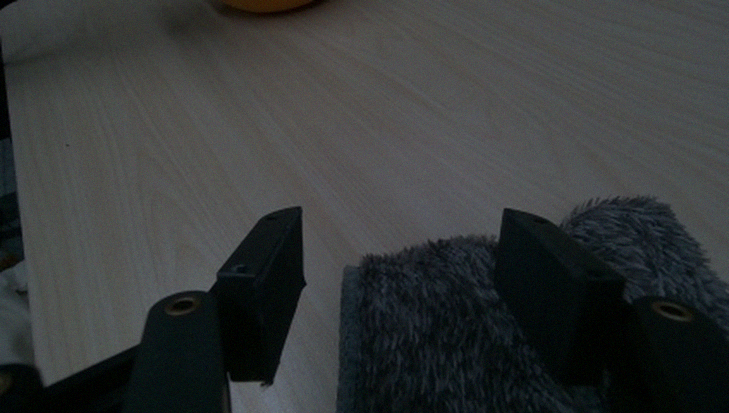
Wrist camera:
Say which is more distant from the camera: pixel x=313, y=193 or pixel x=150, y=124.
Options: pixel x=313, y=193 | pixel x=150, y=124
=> pixel x=150, y=124
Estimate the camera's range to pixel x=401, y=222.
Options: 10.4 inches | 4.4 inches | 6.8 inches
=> 6.8 inches
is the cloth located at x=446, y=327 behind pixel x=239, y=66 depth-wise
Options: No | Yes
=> No
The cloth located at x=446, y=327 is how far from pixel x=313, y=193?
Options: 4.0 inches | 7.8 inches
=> 4.0 inches
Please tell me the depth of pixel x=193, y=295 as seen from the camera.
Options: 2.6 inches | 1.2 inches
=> 2.6 inches
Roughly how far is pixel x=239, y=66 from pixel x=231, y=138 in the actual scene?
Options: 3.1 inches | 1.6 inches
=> 3.1 inches
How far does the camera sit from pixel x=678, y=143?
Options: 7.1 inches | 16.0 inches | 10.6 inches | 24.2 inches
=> 7.1 inches
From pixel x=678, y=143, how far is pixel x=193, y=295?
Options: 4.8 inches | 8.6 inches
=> 8.6 inches
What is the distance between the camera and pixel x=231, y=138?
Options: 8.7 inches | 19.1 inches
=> 8.7 inches
